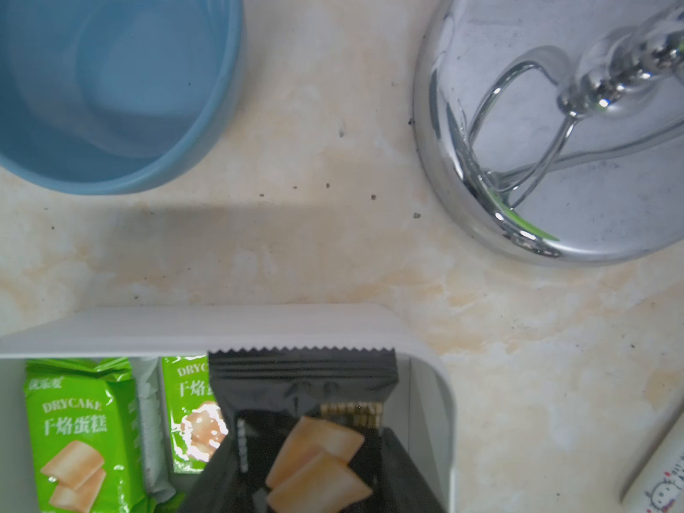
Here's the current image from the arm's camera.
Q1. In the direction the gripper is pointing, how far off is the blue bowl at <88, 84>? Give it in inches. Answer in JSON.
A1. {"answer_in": 3.8}

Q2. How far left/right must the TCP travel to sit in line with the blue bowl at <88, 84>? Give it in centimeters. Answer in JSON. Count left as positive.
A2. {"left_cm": 10.8}

